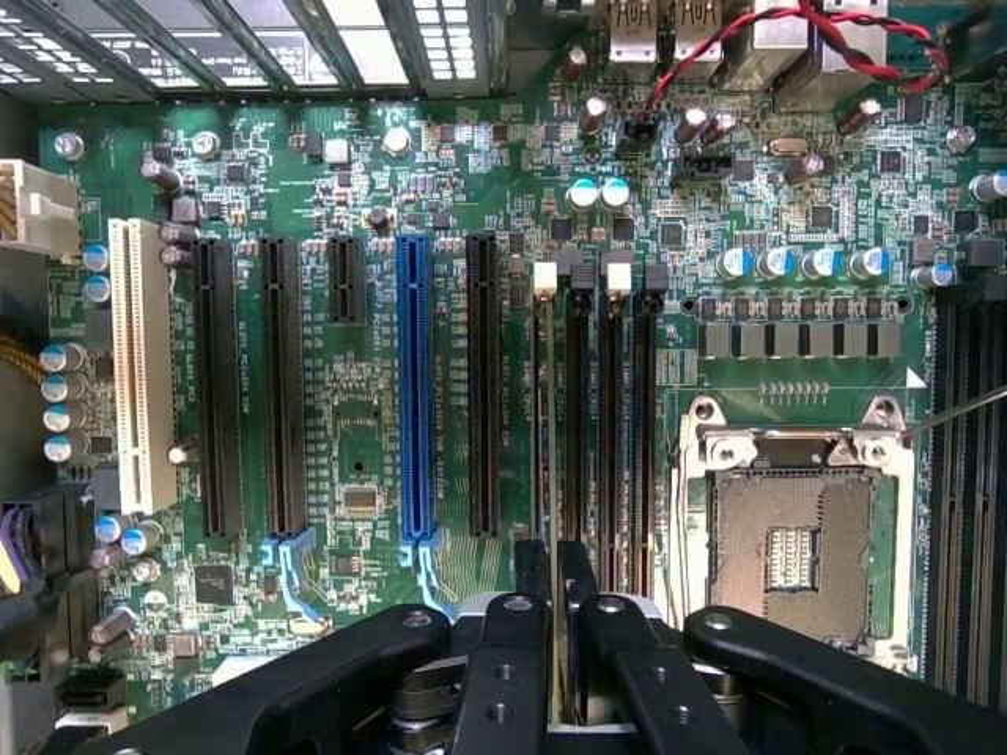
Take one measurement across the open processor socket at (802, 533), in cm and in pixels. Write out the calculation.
Real size ≈ 7.8 cm
Edge pixels: (669, 535), (912, 533)
Apparent size = √((912 - 669)² + (535 - 533)²) = 243 px
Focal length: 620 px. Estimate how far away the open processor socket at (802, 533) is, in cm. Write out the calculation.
Distance = focal length × real size / apparent size = 620 × 7.8 / 243 = 19.9 cm
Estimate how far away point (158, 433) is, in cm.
18.4
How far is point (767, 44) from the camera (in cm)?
15.9
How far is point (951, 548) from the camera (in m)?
0.193
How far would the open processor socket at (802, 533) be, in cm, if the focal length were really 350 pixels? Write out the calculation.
Distance = focal length × real size / apparent size = 350 × 7.8 / 243 = 11.2 cm
